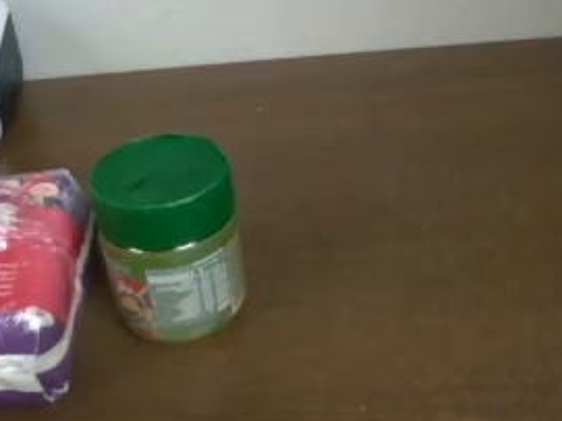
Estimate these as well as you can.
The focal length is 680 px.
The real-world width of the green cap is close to 2.4 inches.
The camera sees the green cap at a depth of 12.1 inches.
